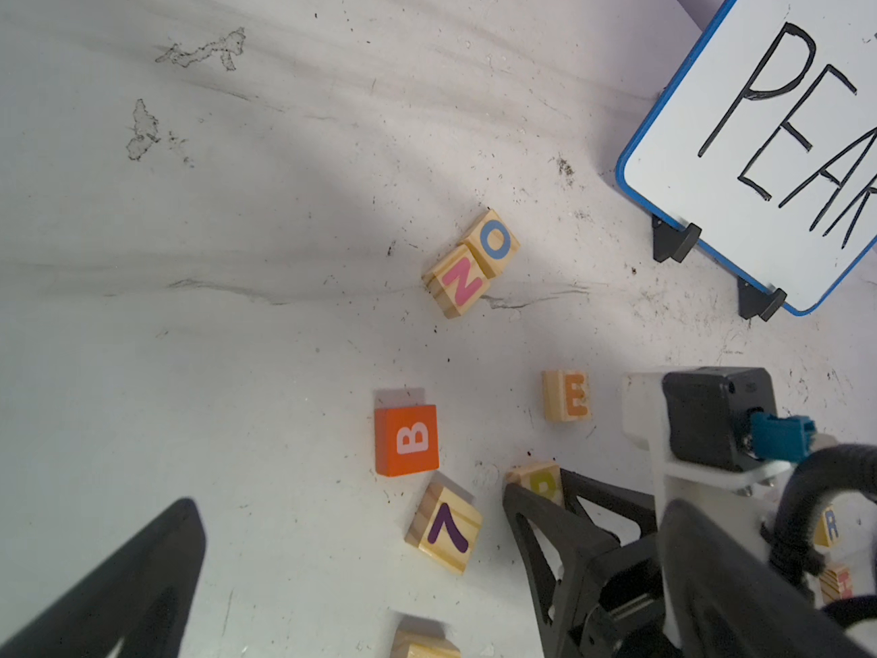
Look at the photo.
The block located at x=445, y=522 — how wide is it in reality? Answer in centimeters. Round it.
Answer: 3 centimetres
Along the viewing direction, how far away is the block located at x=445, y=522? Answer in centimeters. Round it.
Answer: 23 centimetres
